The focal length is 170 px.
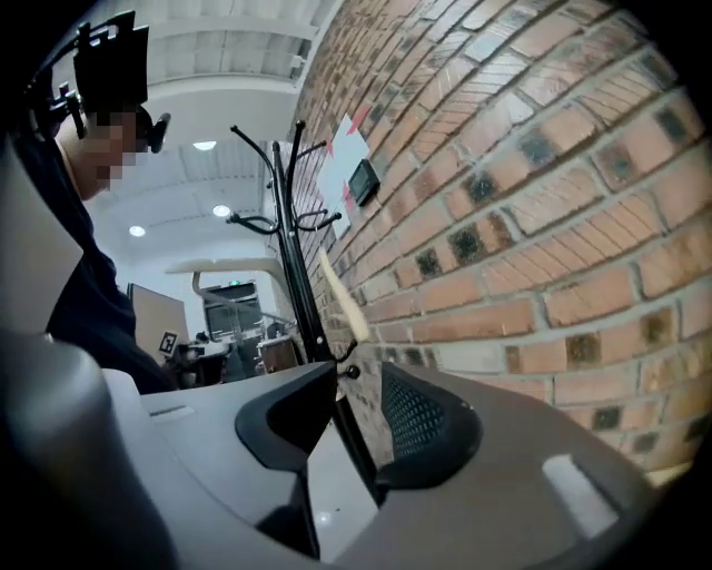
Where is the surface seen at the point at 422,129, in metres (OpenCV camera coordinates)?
(0.110, -0.262, 0.224)

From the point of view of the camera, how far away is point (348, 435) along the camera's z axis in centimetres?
28.9

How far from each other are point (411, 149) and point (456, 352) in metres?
0.373

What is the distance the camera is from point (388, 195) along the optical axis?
0.328m

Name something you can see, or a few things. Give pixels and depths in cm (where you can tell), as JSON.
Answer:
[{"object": "cream hanger", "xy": [345, 300]}, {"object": "rack", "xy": [293, 245], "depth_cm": 36.8}]

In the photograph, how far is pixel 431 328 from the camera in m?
0.300

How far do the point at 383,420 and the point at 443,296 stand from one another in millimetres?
569

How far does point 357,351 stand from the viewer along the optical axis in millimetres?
590

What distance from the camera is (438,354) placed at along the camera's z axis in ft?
0.959

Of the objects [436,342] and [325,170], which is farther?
[325,170]

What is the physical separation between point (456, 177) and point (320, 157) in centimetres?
57.1

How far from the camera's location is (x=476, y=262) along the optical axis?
21.0cm

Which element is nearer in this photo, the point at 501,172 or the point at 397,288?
the point at 501,172

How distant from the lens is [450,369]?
273 millimetres

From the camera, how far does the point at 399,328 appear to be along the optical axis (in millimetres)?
377

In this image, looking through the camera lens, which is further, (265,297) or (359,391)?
(265,297)

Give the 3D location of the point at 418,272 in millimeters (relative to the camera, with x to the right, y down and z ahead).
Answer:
(113, -15, 305)

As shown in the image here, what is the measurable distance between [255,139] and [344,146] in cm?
109.5
